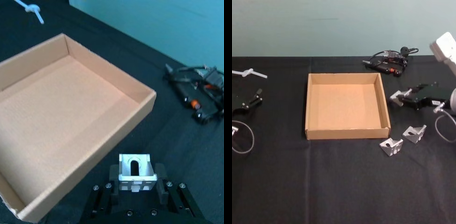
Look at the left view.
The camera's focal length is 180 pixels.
Which of the spot at pixel (196, 83) and the silver slotted angle iron at (136, 169) is at the front, depth-wise? Reply in plain English. Answer: I'd say the silver slotted angle iron at (136, 169).
Which of the spot at pixel (118, 88) and the spot at pixel (200, 196) is at the front, depth-wise? Reply in plain English. Answer: I'd say the spot at pixel (200, 196).
Which of the spot at pixel (143, 165) and the spot at pixel (1, 83) is at the front, depth-wise? Reply in plain English. Answer: I'd say the spot at pixel (143, 165).
Looking at this photo, what's the depth of the spot at pixel (36, 167)? Reply in plain English. Answer: I'd estimate 227 mm.
